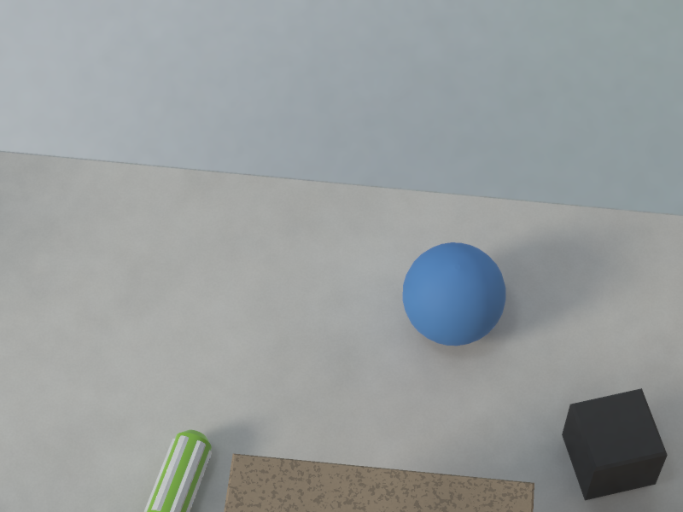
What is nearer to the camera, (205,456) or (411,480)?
(411,480)

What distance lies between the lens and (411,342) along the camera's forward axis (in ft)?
2.247

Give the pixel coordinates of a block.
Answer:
[613, 444]

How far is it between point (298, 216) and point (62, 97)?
3.143ft

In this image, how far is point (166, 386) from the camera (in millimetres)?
673

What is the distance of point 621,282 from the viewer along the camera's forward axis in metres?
0.701

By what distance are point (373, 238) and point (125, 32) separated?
3.335 ft

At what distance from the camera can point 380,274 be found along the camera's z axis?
70.3cm

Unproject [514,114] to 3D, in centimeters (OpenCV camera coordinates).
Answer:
(17.3, -14.1, 162.0)

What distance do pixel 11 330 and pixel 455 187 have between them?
92.6cm

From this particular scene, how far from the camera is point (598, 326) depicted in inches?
27.14

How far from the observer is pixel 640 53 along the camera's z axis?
166.3 centimetres

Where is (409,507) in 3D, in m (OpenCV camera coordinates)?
(0.023, 0.086, 0.553)

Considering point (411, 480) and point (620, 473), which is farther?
point (620, 473)

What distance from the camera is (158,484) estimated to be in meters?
0.636

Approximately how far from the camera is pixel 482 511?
552 millimetres

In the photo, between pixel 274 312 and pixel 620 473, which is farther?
pixel 274 312

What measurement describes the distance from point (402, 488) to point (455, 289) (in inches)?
4.66
